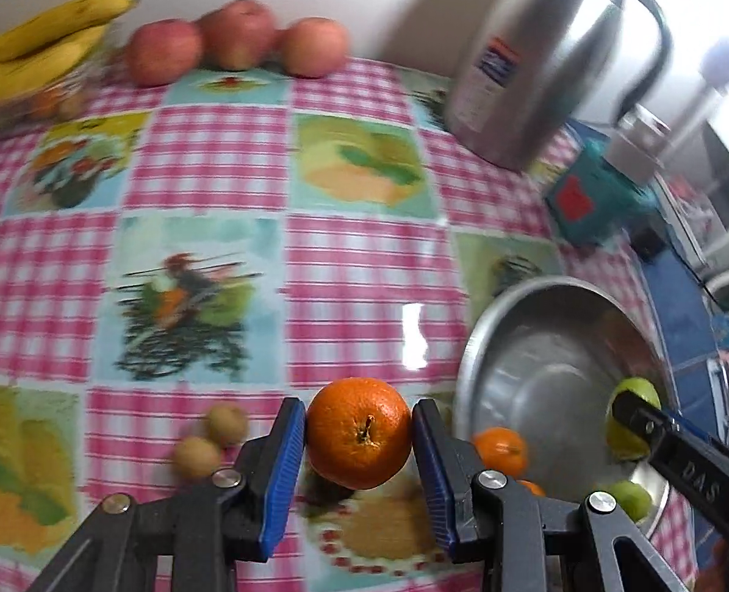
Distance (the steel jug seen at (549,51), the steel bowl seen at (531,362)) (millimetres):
259
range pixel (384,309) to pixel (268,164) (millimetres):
141
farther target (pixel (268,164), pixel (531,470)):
pixel (268,164)
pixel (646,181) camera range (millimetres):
245
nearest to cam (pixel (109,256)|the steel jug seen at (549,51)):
pixel (109,256)
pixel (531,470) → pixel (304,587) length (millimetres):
164
